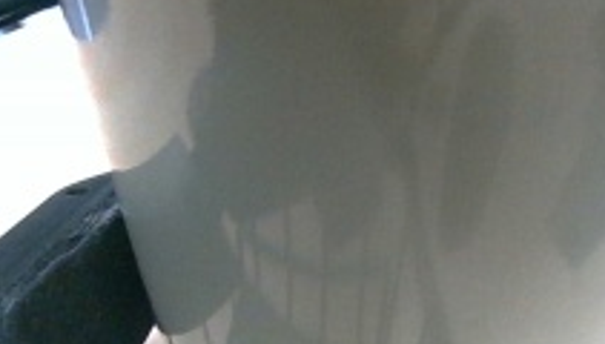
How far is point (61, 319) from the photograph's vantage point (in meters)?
0.074

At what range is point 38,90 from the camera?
1.095ft

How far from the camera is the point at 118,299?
0.084 meters

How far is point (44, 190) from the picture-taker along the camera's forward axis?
276 millimetres

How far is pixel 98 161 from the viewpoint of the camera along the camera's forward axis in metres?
0.291

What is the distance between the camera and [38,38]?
0.374m

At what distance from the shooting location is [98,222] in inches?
3.18
